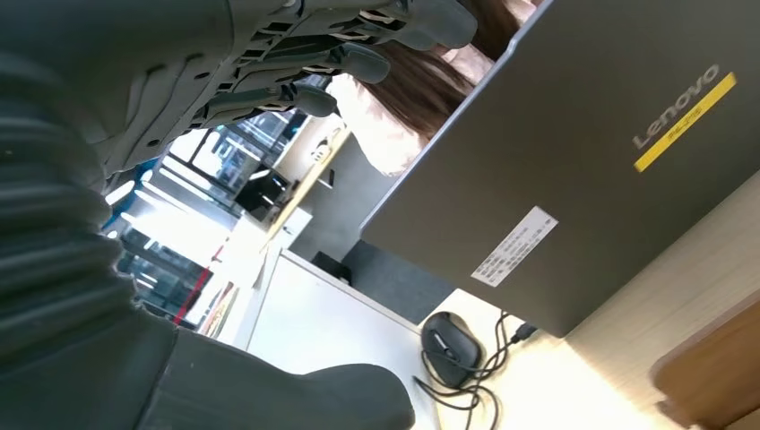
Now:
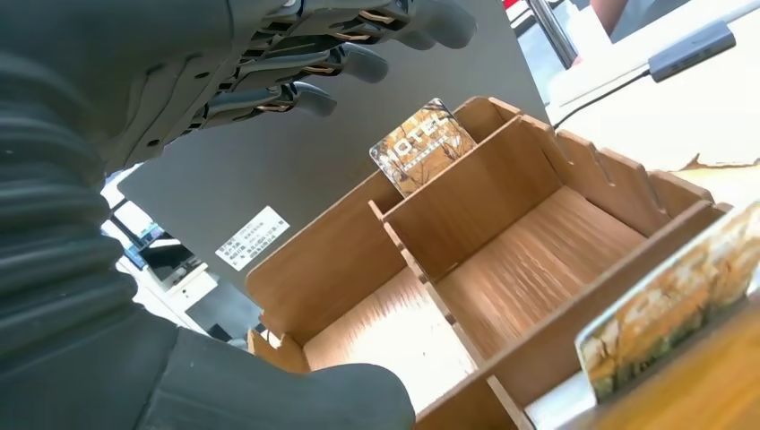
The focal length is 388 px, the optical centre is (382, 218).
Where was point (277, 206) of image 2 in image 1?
[545, 203]
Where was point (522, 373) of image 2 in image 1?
out of view
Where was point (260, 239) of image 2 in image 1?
[522, 247]
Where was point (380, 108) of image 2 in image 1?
[703, 24]
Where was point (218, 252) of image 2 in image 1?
[474, 274]
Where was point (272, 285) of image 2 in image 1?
[691, 374]
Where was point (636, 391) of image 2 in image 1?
out of view
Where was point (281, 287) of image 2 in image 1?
[705, 374]
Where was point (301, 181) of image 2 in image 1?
[579, 163]
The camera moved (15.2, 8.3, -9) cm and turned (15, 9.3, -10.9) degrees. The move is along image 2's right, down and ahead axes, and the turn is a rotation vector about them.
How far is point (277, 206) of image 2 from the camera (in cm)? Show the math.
Same point in image 1: (545, 203)
Lens distortion: small
Without the rotation = (545, 203) rotated by (-15, -9.3, 10.9) degrees = (470, 329)
Shift in x = 470 - 277 = 193 px
Pixels from centre = 470 - 382 = 88 px
Depth = (focal length * move right - pixels from centre * move ahead) / shift = (388 * 15.2 - 88 * (-9)) / 193 = (5897.6 - (-792)) / 193 = 6689.6 / 193 = 34.7 cm
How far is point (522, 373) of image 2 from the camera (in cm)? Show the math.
Same point in image 1: out of view, so can't triangulate
Depth ~ 13.6 cm
